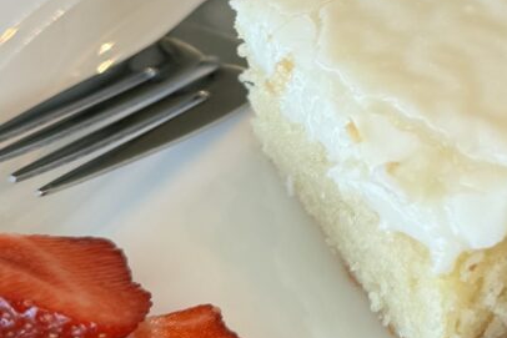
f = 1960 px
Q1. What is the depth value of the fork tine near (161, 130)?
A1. The fork tine near (161, 130) has a depth from the camera of 10.5 in.

